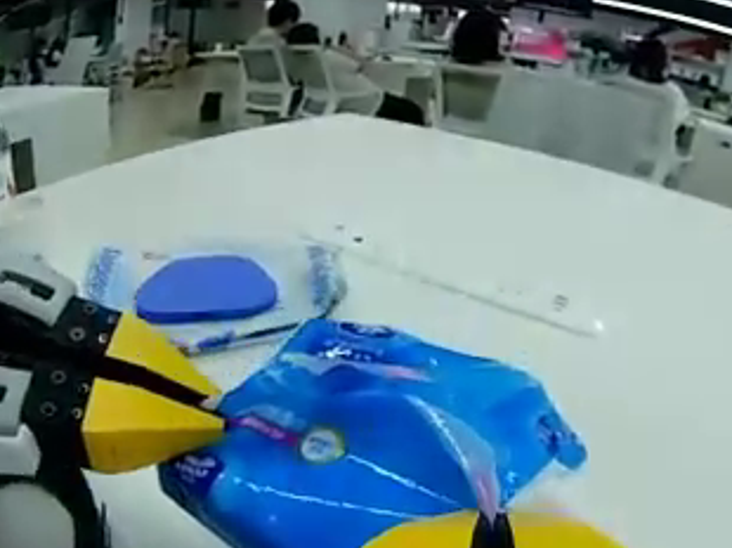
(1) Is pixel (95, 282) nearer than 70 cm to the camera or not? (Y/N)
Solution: Y
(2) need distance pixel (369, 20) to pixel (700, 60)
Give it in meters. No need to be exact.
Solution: roughly 3.74 m
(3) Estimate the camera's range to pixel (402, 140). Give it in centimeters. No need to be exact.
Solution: roughly 92 cm
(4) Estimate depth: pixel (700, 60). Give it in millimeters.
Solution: roughly 4291 mm
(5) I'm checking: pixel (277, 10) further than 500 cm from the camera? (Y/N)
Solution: N
